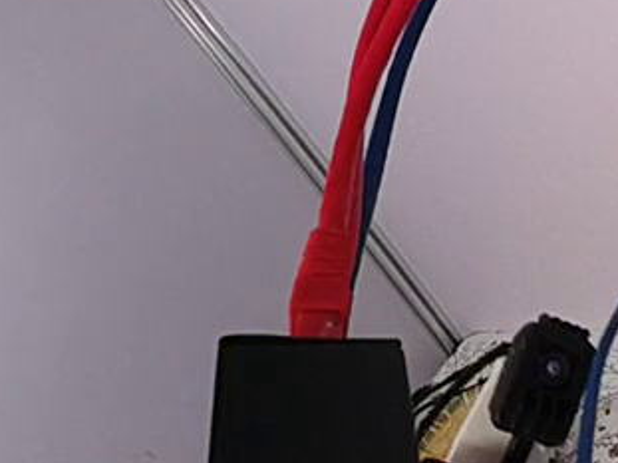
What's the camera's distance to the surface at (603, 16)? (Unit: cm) approx. 50.7 centimetres
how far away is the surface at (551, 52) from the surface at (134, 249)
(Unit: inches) approx. 22.3 inches
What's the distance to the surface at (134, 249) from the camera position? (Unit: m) approx. 0.866 metres
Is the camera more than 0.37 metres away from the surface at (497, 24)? yes
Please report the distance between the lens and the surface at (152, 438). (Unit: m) approx. 0.841 metres
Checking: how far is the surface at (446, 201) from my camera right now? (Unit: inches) approx. 33.0 inches
